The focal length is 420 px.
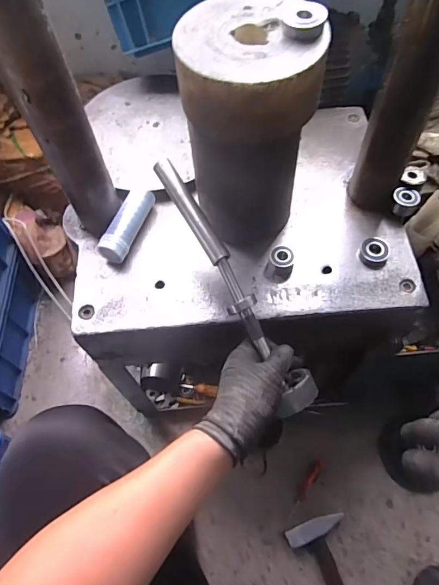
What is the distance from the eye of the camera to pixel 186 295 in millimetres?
563

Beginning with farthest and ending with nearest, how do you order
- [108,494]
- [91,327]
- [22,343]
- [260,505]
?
[22,343] > [260,505] > [91,327] > [108,494]

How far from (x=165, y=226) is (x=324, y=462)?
578 mm

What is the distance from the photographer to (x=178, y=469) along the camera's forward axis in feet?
1.31

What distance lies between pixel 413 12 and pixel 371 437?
742 mm

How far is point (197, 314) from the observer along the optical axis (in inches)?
21.61

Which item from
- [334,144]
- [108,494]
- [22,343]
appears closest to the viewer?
[108,494]

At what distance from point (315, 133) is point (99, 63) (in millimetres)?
634

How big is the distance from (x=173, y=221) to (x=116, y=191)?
3.63 inches

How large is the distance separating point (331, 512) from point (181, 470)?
1.832 ft

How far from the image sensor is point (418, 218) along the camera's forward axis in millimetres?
640

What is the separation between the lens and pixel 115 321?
1.798ft

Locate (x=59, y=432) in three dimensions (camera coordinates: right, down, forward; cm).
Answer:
(-17.4, 15.2, 45.9)

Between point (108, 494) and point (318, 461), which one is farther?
point (318, 461)

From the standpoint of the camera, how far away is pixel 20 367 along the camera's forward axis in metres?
0.99

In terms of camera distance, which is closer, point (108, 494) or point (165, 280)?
point (108, 494)

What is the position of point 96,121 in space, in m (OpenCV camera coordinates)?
(-0.205, -0.285, 0.704)

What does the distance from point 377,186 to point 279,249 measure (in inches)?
6.58

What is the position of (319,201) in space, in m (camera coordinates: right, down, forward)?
(0.148, -0.135, 0.624)

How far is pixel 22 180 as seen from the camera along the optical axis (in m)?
0.98

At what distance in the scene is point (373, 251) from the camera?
0.56 meters

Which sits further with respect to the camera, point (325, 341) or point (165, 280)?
point (325, 341)

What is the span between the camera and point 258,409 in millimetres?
438
